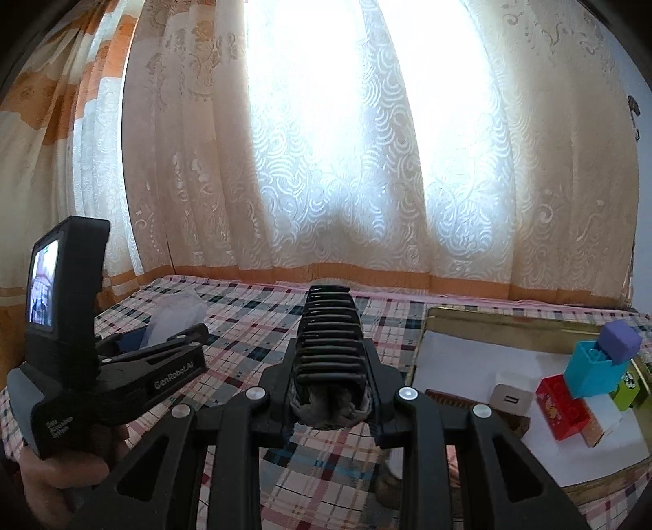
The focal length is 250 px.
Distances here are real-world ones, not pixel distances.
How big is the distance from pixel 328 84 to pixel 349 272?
1.086ft

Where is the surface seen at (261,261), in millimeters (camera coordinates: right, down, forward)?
(-127, -37, 459)

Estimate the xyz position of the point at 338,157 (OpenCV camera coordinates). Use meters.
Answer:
(0.015, -0.201, 0.374)

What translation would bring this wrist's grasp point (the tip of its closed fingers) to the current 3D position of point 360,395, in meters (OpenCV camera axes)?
(0.009, 0.002, -0.051)

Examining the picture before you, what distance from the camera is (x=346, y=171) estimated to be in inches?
14.71

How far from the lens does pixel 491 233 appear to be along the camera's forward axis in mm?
308

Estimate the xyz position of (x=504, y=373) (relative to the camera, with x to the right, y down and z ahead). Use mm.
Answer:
(181, 95, 198)

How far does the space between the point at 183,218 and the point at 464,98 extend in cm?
57.6

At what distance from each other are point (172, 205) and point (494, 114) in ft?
2.083

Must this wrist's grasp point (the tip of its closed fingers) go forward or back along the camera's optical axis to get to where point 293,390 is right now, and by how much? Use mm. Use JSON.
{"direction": "back", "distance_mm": 49}

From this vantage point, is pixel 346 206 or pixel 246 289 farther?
pixel 246 289

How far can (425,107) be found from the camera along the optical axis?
27.0cm

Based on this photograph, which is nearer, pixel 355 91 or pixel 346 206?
pixel 355 91

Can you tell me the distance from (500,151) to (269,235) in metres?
0.396

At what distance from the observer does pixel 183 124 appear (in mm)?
379

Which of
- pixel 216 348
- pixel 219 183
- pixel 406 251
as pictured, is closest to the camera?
pixel 216 348

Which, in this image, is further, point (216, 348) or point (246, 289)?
point (246, 289)

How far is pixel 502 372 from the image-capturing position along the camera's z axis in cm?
20.0

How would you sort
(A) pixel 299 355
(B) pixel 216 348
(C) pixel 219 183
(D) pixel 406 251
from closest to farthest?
(A) pixel 299 355 → (B) pixel 216 348 → (D) pixel 406 251 → (C) pixel 219 183

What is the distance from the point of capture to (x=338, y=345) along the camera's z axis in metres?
0.093

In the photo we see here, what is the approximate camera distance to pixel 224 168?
38.7 centimetres

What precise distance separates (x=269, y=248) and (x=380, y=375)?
390mm

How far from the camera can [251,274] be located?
482mm

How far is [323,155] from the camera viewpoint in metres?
0.383

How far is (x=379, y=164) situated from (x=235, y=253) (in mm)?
321

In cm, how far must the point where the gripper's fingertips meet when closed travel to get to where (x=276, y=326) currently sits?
22.2

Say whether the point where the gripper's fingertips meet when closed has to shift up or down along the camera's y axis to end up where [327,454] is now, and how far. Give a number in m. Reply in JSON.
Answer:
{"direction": "down", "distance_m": 0.096}
